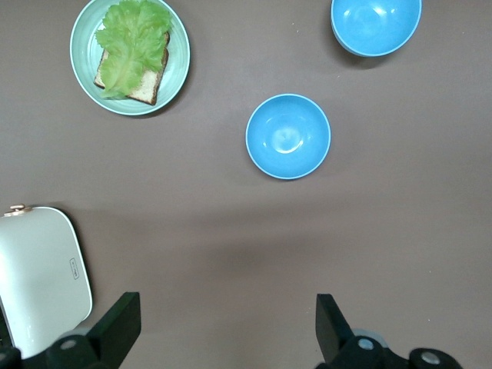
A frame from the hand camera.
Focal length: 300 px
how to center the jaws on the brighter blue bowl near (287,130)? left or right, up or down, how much 7.7 cm to the right and 13.0 cm up, then it's aligned.
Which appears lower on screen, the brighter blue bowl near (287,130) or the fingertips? In the image, the fingertips appear lower than the brighter blue bowl near (287,130).
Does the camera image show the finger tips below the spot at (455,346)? No.
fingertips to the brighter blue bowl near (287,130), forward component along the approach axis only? 35.7 cm.
